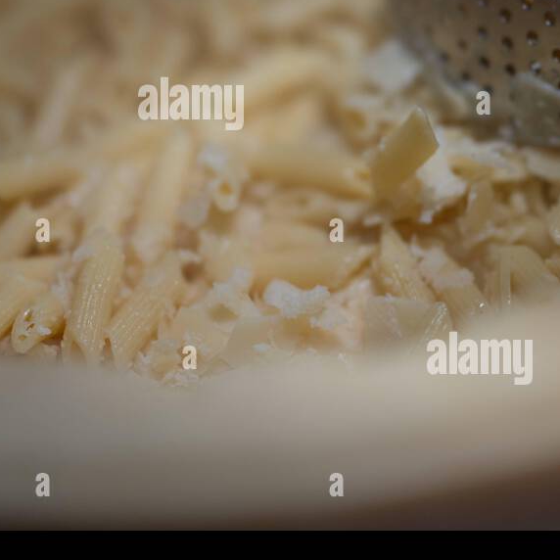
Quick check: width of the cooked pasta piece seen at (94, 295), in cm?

1.3 cm.

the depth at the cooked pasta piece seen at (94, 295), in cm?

57.0 cm.

